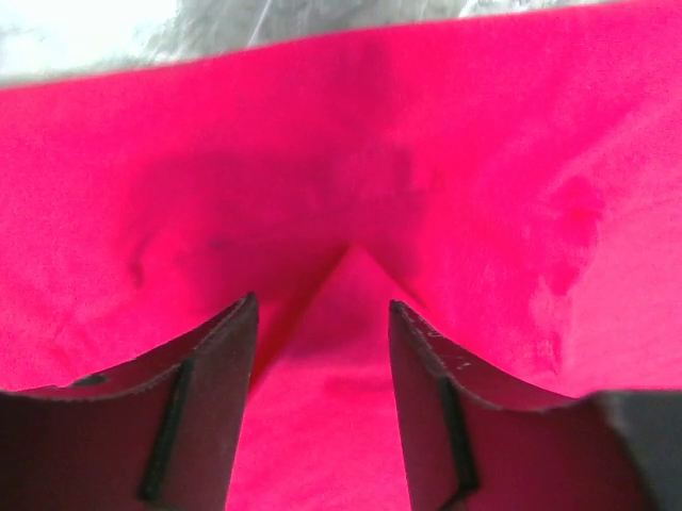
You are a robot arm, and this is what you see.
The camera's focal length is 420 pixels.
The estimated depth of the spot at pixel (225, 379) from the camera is 4 inches.
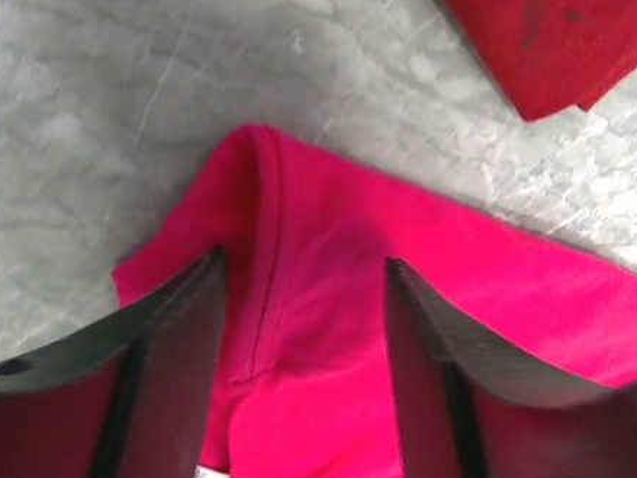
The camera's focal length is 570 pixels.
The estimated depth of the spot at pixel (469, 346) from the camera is 3 inches.
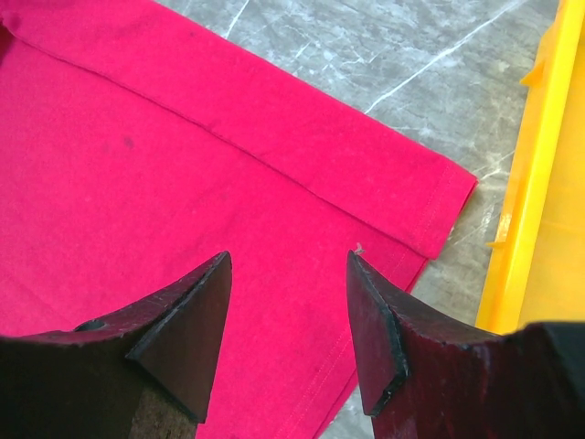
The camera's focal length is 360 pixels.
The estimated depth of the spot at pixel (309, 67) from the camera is 12 inches.
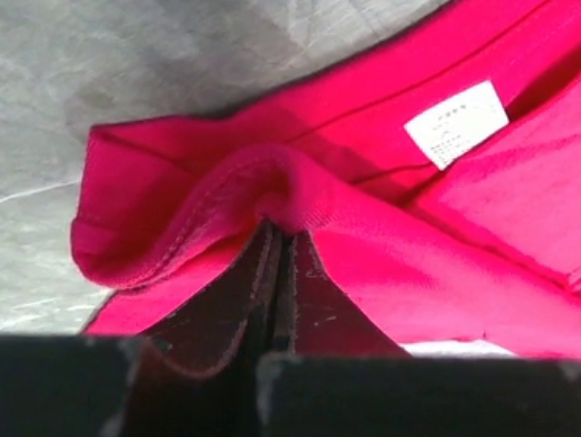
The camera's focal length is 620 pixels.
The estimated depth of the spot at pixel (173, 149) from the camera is 6 inches.
